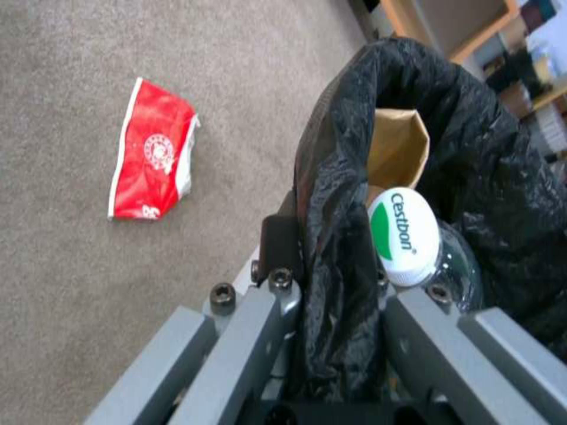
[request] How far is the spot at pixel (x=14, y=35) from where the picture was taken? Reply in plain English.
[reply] The distance between the lens and the spot at pixel (x=14, y=35) is 342 mm.
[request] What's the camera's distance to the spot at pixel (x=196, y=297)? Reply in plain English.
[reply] The z-distance from the camera to the spot at pixel (x=196, y=297) is 409 mm.
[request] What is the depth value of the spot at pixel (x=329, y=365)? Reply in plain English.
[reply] Relative to the camera, the spot at pixel (x=329, y=365) sits at a depth of 79 mm.
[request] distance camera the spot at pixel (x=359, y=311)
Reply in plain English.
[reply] The spot at pixel (x=359, y=311) is at a depth of 82 mm.
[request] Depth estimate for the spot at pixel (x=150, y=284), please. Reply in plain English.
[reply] The distance between the lens and the spot at pixel (x=150, y=284) is 372 mm.
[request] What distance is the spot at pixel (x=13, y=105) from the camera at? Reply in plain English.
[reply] The distance between the lens and the spot at pixel (x=13, y=105) is 324 mm.
